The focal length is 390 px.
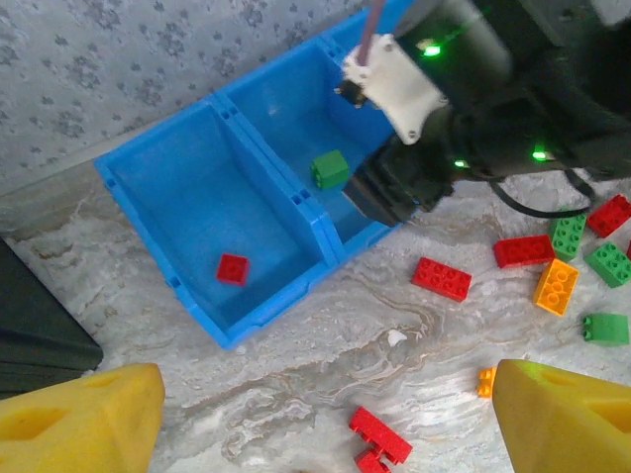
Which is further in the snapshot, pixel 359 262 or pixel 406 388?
pixel 359 262

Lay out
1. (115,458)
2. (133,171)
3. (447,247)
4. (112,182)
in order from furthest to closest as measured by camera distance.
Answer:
(447,247) > (133,171) > (112,182) > (115,458)

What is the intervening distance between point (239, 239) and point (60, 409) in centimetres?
43.0

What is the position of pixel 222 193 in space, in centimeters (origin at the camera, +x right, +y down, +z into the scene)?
(-12.4, -5.7, 52.1)

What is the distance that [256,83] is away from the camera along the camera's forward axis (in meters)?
0.465

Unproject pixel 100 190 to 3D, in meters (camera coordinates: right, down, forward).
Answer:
(-0.294, -0.063, 0.532)

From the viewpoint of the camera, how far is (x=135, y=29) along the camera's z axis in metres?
0.468

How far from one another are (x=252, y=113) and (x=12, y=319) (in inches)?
13.11

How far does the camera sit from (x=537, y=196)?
1.703ft

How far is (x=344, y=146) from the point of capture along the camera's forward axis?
1.798 ft

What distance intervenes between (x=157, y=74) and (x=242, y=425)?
46.2 centimetres

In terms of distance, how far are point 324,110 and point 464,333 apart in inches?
13.99

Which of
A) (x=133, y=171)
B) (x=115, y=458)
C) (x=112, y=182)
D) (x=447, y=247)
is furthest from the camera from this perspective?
(x=447, y=247)

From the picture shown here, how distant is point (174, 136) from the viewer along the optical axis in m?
0.446

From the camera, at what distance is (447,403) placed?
0.424m

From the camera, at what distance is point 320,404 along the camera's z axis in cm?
42.6

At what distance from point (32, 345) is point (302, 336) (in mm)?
258

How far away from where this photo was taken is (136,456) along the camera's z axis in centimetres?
8.2

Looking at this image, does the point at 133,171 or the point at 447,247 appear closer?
the point at 133,171

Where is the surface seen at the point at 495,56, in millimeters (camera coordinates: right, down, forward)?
(87, -87, 185)

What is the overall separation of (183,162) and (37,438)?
1.507ft

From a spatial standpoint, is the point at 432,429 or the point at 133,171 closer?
the point at 432,429

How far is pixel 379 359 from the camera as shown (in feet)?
1.453
